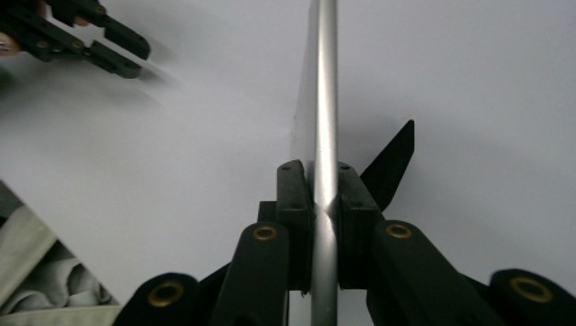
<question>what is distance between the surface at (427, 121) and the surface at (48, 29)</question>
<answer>302 millimeters</answer>
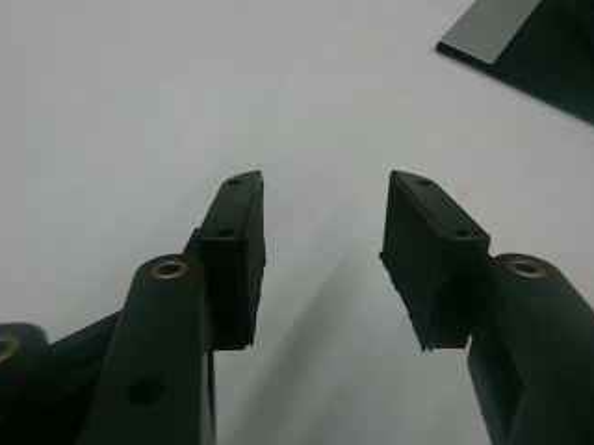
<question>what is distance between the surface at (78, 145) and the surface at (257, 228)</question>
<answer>115 millimeters</answer>
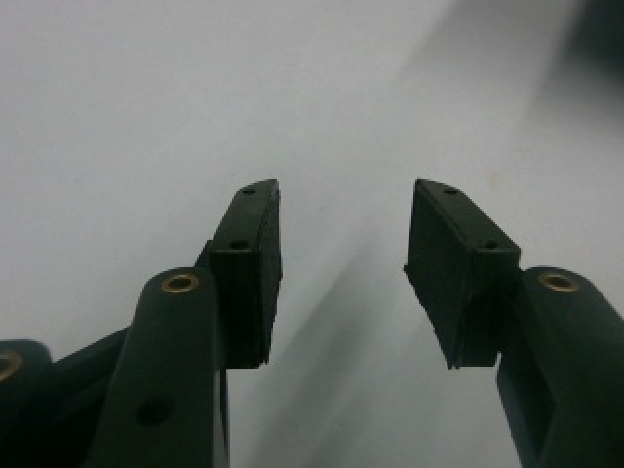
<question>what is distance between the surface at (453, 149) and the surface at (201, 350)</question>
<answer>134 millimeters</answer>
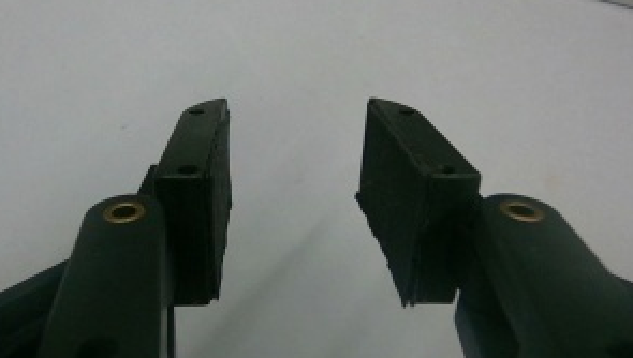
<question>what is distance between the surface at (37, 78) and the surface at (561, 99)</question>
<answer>203 millimeters</answer>
